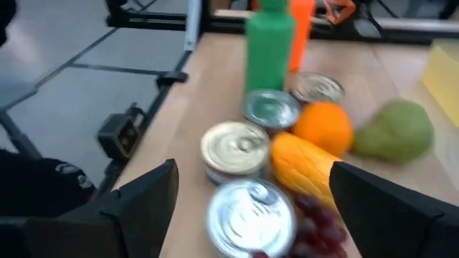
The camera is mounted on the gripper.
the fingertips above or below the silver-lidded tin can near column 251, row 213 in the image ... Above
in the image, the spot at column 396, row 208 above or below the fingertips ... Below
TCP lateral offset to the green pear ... Right: 18.8 cm
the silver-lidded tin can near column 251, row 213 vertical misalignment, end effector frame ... Down: 10.3 cm
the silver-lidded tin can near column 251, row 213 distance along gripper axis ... 9.1 cm
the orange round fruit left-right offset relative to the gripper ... Right: 10.1 cm
